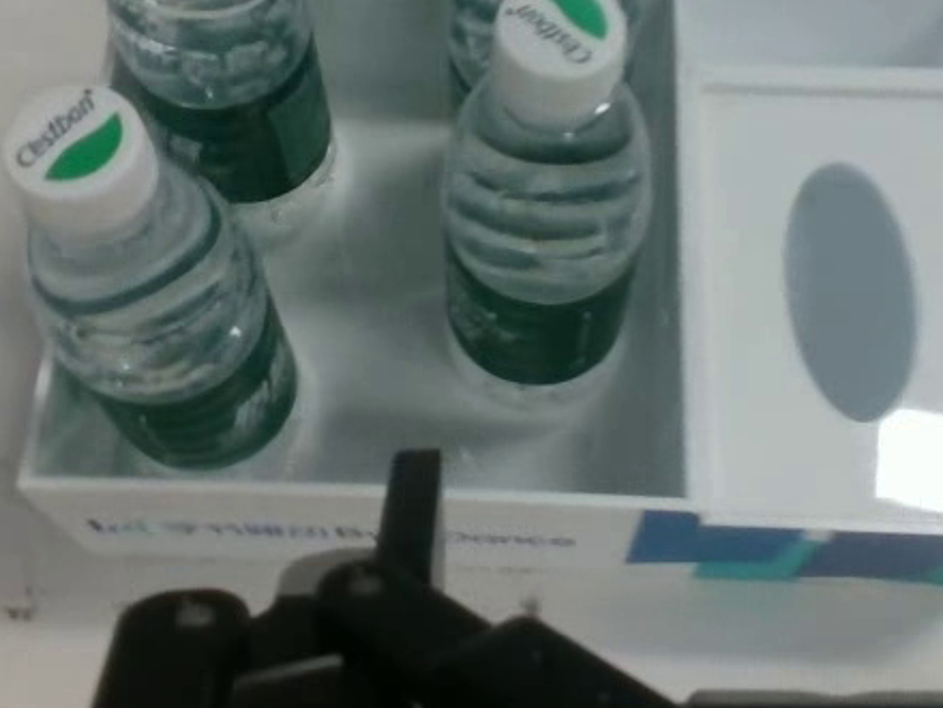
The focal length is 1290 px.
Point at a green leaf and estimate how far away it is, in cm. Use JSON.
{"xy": [86, 155], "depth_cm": 28.7}
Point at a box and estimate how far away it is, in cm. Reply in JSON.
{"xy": [734, 440], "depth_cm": 37.9}
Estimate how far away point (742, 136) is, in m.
0.43
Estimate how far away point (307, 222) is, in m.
0.48
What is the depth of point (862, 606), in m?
0.43
